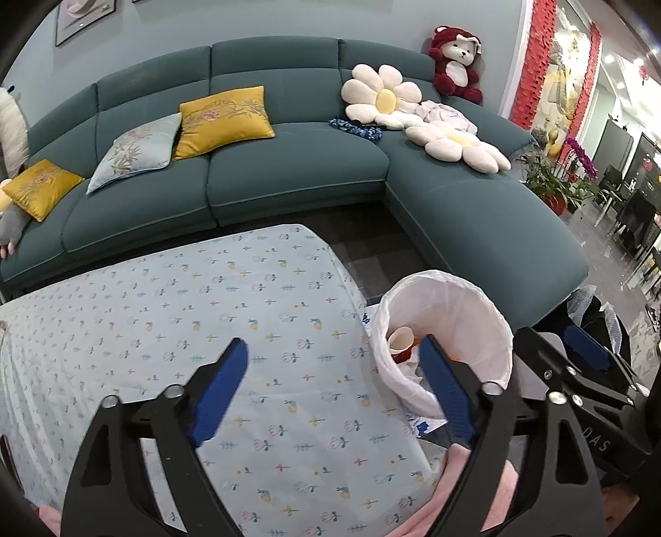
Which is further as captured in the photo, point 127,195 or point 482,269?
point 127,195

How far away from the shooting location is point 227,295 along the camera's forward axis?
16.01 inches

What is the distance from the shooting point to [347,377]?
1.089 feet

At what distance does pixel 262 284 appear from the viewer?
0.427 m

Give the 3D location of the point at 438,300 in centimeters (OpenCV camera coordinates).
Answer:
(21.1, 6.2, 46.7)

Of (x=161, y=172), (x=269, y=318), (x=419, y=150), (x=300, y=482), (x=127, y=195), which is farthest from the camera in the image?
(x=419, y=150)

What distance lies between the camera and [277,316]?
38.9 centimetres

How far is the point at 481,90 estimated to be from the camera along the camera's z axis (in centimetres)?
124.9

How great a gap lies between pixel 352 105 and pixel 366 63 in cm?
35.2

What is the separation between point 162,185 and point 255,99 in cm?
58.8

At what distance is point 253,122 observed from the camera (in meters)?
0.869

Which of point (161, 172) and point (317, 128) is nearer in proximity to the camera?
point (161, 172)

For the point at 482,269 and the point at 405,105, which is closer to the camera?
the point at 482,269

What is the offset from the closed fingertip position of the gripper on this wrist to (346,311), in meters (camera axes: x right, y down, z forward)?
(0.024, 0.034, 0.272)

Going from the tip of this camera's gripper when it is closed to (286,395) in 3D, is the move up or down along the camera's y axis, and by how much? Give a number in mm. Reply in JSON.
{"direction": "down", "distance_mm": 135}

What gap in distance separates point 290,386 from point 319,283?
183 millimetres

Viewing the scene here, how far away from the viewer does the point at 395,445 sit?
10.52 inches

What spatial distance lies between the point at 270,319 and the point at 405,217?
666mm

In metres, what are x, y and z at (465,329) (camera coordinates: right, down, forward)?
(0.276, 0.124, 0.462)

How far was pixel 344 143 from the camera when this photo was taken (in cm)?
94.2

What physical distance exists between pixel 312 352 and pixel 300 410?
8.9 cm

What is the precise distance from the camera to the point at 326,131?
39.84 inches

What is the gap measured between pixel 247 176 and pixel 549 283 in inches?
40.90

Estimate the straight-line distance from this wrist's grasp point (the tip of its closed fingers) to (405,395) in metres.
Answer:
0.224

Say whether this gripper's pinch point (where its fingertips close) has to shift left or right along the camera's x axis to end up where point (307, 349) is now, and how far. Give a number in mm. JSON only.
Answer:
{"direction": "left", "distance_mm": 34}

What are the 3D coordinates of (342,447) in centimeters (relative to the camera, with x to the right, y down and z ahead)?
(1.4, 22.7, 26.5)

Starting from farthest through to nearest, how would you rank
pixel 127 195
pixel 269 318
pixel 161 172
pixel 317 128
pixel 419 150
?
pixel 317 128 > pixel 419 150 > pixel 161 172 > pixel 127 195 > pixel 269 318
